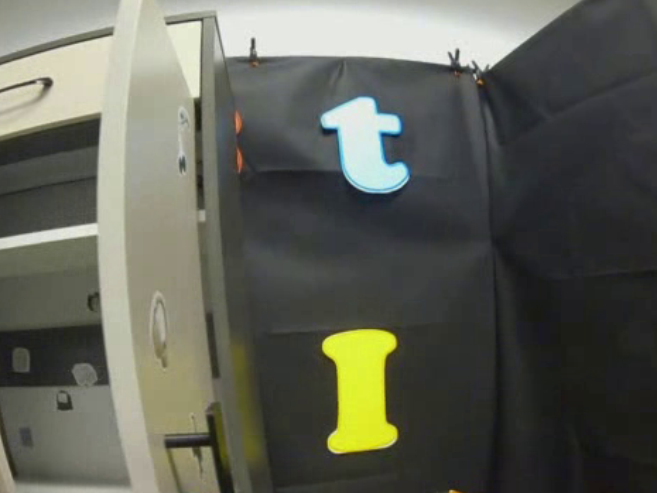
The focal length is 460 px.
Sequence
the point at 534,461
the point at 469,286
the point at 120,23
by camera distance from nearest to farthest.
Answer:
1. the point at 120,23
2. the point at 534,461
3. the point at 469,286

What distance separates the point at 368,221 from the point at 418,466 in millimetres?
621

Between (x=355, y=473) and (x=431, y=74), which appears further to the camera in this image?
(x=431, y=74)

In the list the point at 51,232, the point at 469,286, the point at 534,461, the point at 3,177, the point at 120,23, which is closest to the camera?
the point at 120,23

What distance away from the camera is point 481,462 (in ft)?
2.911

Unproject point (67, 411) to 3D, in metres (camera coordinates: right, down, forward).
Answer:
(-0.465, 0.319, 0.655)

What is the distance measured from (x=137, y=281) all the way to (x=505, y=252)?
2.908ft

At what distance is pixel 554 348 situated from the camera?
778 mm

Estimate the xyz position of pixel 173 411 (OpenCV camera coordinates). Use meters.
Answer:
(-0.096, 0.114, 0.250)

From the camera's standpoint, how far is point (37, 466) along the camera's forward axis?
61.9 centimetres

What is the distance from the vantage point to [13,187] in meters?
0.637

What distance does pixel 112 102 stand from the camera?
0.226 metres

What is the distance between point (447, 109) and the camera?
1.072m

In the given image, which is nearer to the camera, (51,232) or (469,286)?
(51,232)

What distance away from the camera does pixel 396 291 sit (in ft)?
3.087

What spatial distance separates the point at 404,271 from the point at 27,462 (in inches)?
34.96

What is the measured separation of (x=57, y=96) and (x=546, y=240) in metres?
0.875

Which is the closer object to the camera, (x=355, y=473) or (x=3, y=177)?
(x=3, y=177)

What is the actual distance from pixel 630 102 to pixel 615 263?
1.060ft

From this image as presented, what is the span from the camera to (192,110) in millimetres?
440

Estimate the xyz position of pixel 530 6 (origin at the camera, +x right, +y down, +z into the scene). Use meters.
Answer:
(0.718, -1.003, 1.302)

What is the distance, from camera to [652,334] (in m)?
0.568

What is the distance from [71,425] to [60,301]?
10.01 inches
